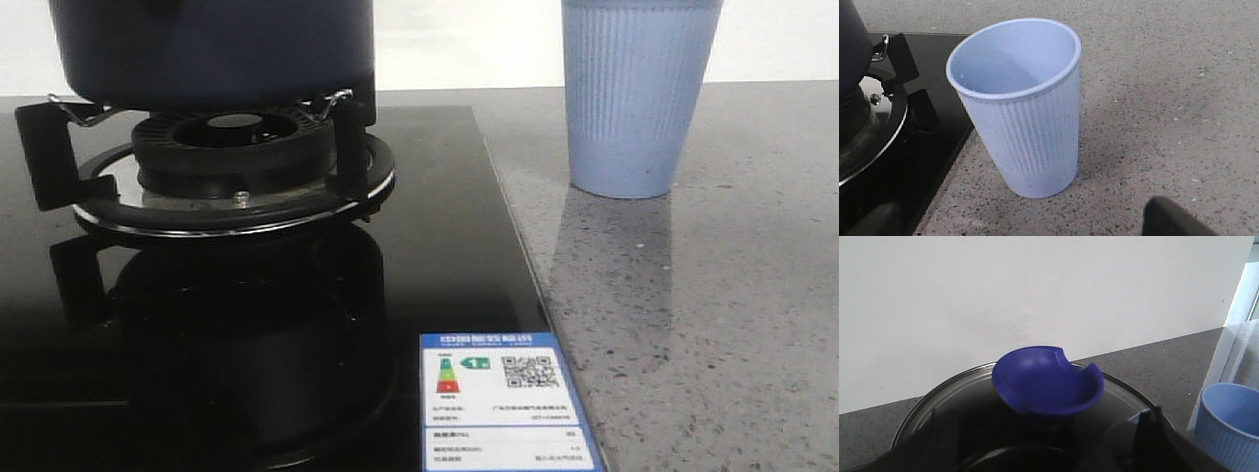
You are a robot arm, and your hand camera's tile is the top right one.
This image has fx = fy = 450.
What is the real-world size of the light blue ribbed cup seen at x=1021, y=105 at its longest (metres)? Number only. 0.118
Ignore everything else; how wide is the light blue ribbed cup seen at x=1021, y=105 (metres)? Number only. 0.071
